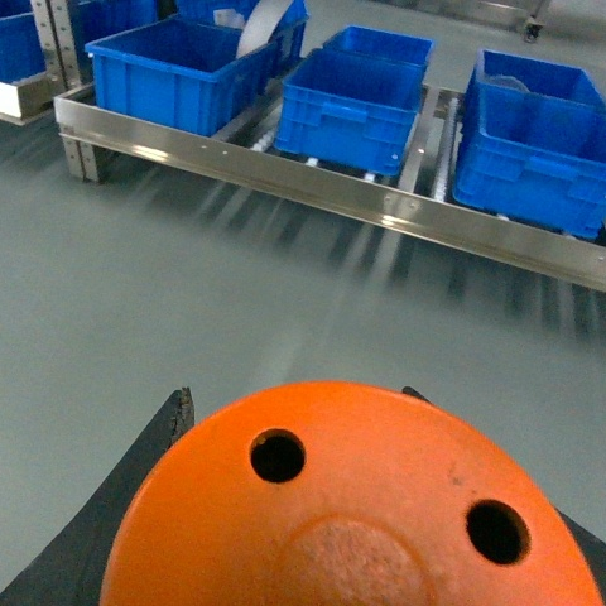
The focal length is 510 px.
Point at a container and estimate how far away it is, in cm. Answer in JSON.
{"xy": [351, 106], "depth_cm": 116.2}
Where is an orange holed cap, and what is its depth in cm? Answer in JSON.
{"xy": [314, 493], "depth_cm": 7.4}
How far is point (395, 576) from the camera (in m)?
0.065
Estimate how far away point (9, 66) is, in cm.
141.6
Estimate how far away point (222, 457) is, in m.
0.078
